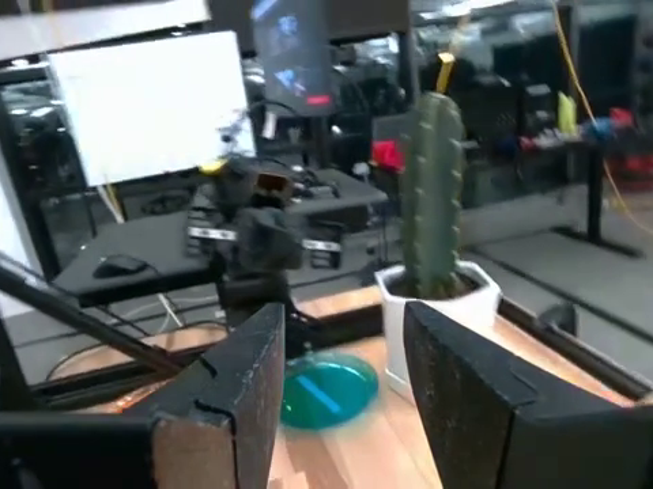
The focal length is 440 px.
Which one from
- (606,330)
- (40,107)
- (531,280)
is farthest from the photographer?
(40,107)

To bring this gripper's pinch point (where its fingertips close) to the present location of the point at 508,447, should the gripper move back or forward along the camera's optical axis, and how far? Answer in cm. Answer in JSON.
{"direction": "back", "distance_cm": 4.7}

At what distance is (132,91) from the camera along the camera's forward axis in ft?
10.45

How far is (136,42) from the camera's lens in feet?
10.22

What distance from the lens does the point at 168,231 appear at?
4.365 feet

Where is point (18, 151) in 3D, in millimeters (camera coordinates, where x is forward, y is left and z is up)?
(3304, 2393, 723)

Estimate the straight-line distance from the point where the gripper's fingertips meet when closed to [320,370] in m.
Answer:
0.56

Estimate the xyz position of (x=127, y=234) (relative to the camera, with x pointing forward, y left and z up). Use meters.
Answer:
(1.363, 0.628, 0.032)

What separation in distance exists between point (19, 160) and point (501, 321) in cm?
381.4

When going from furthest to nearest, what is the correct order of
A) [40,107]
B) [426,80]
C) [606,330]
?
[426,80]
[40,107]
[606,330]

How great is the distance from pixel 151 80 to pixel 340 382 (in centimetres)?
321.1

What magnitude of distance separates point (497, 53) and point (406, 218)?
3.95 m

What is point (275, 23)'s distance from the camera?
1.17 metres

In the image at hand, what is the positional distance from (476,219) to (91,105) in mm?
3349

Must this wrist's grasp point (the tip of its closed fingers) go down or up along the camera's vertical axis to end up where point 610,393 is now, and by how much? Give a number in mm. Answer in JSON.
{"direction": "down", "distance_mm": 153}

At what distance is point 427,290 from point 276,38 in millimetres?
936

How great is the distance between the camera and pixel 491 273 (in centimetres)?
305.8

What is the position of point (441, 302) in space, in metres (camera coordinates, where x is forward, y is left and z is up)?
(0.497, -0.127, -0.064)

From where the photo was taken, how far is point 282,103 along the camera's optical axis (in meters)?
1.29

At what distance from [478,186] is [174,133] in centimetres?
285.4

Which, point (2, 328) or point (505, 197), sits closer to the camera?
point (2, 328)

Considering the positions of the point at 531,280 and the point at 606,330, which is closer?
the point at 606,330

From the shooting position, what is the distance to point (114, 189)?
3357 millimetres

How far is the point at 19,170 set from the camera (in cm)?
333.8

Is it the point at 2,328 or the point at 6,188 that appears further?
the point at 6,188

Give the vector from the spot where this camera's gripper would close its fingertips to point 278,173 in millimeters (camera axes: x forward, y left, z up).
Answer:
(410, 63, 103)

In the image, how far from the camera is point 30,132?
3.28 metres
